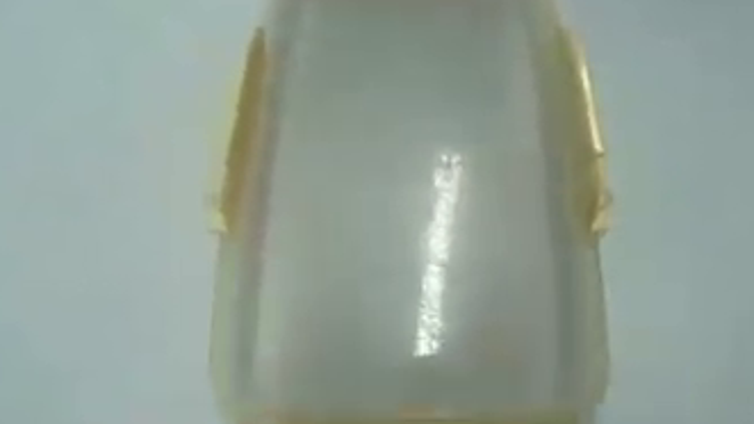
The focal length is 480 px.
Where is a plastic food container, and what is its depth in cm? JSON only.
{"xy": [411, 313], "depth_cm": 13.3}
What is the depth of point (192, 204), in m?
0.154
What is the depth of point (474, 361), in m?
0.127
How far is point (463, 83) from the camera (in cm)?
16.3
